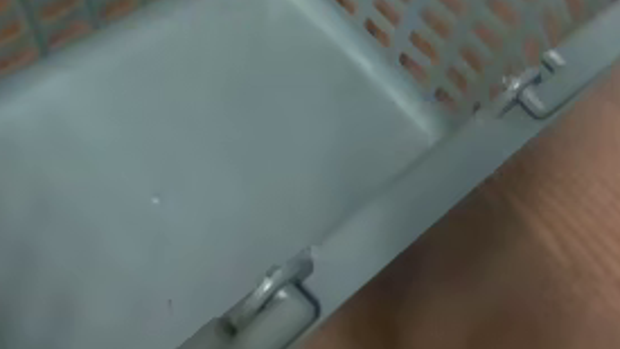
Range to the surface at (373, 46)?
Approx. 0.504 meters.
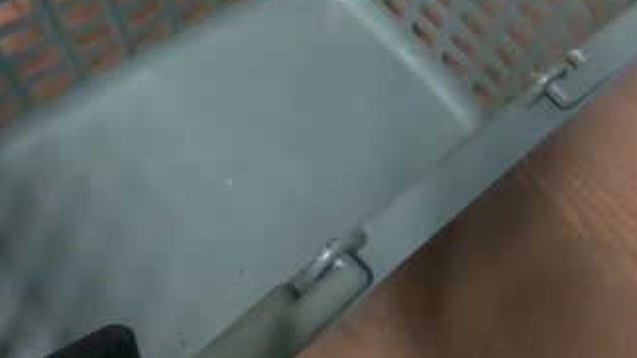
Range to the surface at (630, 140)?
Approx. 0.515 meters.
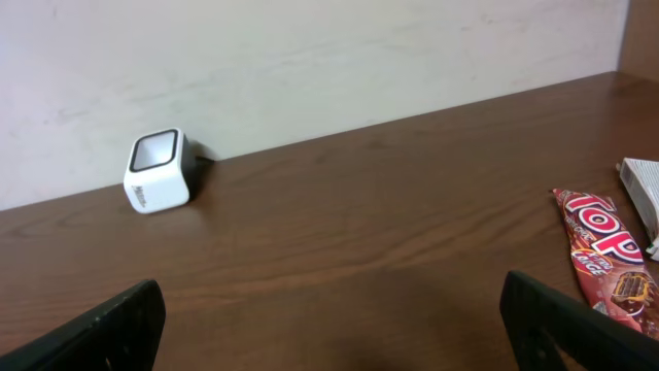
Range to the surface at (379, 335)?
Approx. 0.266 meters.
